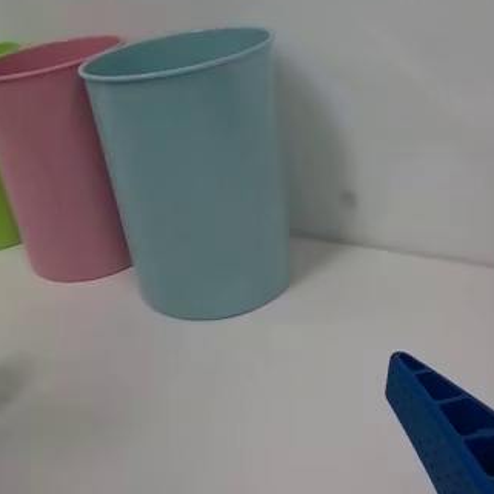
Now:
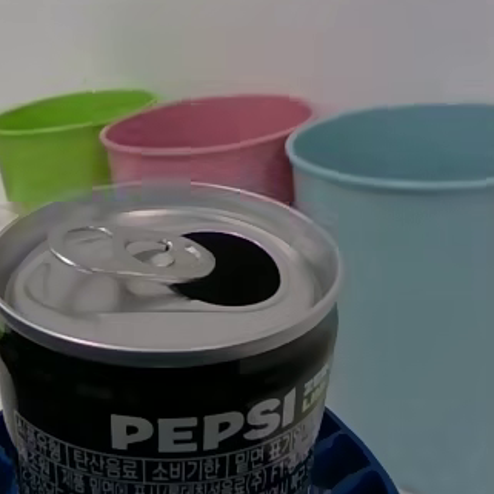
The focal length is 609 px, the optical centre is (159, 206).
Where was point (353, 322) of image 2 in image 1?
[130, 180]
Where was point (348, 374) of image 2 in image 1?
[137, 221]
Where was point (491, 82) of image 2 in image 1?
[242, 9]
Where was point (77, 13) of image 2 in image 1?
out of view
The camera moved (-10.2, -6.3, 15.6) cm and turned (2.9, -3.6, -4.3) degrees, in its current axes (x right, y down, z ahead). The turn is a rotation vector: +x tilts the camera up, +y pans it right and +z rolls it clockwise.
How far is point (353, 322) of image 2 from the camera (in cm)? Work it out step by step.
Same point in image 1: (130, 180)
Lens distortion: small
Corrected for the turn = (130, 180) rotated by (-2.9, 3.6, 4.3) degrees = (169, 210)
Shift in x = 169 - 353 = -184 px
Pixels from centre = 169 - 159 = 10 px
Depth = (focal length * move right - pixels from centre * move ahead) / shift = (609 * (-10.2) - 10 * 15.6) / (-184) = (-6211.8 - 156) / (-184) = -6367.8 / (-184) = 34.6 cm
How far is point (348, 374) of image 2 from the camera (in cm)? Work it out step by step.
Same point in image 1: (137, 221)
Lens distortion: small
Corrected for the turn = (137, 221) rotated by (-2.9, 3.6, 4.3) degrees = (173, 252)
Shift in x = 173 - 348 = -175 px
Pixels from centre = 173 - 159 = 14 px
Depth = (focal length * move right - pixels from centre * move ahead) / shift = (609 * (-10.2) - 14 * 15.6) / (-175) = (-6211.8 - 218.4) / (-175) = -6430.2 / (-175) = 36.7 cm
